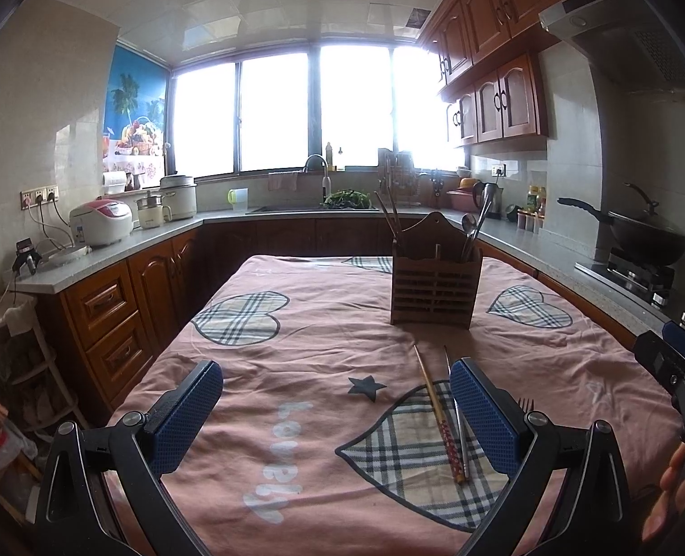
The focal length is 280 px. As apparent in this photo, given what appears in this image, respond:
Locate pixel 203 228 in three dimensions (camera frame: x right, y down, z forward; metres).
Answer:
(-0.852, -0.305, 1.544)

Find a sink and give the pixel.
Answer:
(316, 207)

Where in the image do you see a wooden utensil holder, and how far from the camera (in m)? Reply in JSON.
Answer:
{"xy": [433, 282], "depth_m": 0.428}

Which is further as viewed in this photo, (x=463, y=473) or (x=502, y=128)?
(x=502, y=128)

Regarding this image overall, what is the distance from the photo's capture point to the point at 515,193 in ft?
4.80

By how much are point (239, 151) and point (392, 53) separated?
5.255ft

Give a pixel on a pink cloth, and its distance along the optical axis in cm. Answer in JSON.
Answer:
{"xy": [302, 345], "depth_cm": 39.1}

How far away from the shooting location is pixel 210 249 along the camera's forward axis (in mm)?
1585

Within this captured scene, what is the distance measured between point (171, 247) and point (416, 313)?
1271 millimetres

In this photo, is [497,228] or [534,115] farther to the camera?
[497,228]

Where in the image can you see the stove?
(622, 278)

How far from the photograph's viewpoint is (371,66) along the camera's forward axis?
187.0 centimetres

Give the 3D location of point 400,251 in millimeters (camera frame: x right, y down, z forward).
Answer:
(95, -43, 448)

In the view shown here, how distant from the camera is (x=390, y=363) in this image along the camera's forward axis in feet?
1.17

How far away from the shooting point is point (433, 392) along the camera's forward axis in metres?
0.29

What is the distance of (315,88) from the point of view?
1.92m

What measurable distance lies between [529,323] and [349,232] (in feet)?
4.03

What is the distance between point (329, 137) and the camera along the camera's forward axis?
207.8cm

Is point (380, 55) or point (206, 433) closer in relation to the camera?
point (206, 433)

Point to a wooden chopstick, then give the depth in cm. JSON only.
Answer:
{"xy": [438, 413], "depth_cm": 26.1}

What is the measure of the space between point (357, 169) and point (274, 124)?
82.3cm

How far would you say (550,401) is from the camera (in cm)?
24.9
